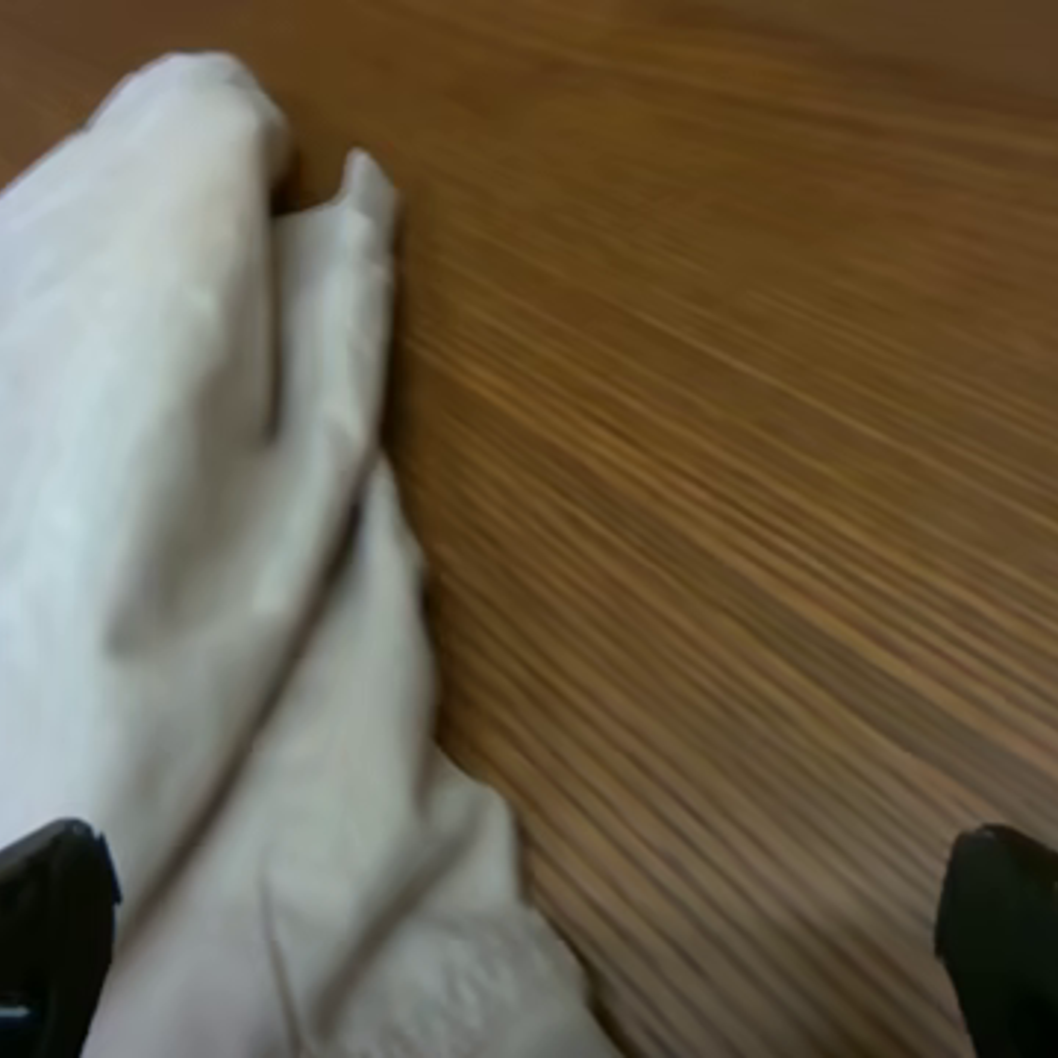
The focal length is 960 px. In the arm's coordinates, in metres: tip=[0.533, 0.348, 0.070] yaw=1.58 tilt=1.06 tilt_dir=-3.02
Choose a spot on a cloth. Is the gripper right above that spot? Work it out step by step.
Cloth: pixel (113, 645)
Where the gripper would land: (617, 1003)
Gap right in the picture ≈ -0.101 m
Gap up in the picture ≈ 0.068 m
Picture right, in the arm's axes = (cos(yaw), sin(yaw)) = (cos(1.58), sin(1.58)) = (-0.009, 1.000)
Picture up, in the arm's axes = (-sin(yaw), cos(yaw)) = (-1.000, -0.009)
Move = gap right · picture right + gap up · picture up = -0.101 · (-0.009, 1.000) + 0.068 · (-1.000, -0.009) = (-0.067, -0.102) m
Target = tip + move = (0.533, 0.348) + (-0.067, -0.102) = (0.466, 0.246) m
Length of the move = √((-0.067)² + (-0.102)²) = 0.122 m
Lined up (within 0.02 m)? 0.122 ≥ 0.02, so no
